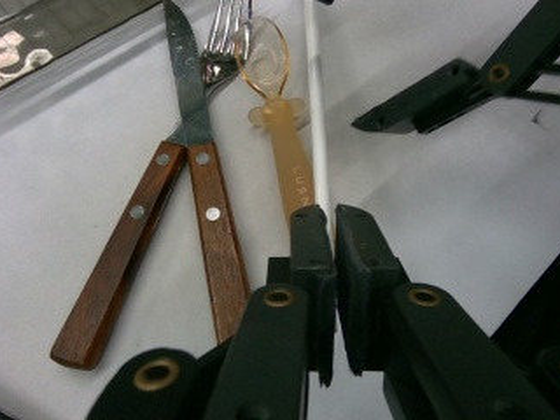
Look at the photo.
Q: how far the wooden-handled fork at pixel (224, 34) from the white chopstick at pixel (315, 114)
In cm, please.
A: Around 7.9 cm.
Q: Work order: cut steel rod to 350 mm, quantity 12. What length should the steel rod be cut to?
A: 350 mm
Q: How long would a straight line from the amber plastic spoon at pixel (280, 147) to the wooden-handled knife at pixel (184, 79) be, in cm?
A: Straight line: 6.7 cm.
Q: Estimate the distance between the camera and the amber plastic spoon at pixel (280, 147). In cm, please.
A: Somewhere near 16.7 cm.
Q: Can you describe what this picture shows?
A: Dark gripper jaws reach over a pale surface where some cutlery and a slim white rod are laid out.
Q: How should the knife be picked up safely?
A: Grip it by the wooden handle and keep clear of the blade.
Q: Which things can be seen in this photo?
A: There is a knife, a fork, an amber spoon, a thin white stick and black gripper parts on a white surface.
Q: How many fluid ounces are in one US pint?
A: One US pint is 16 US fluid ounces.
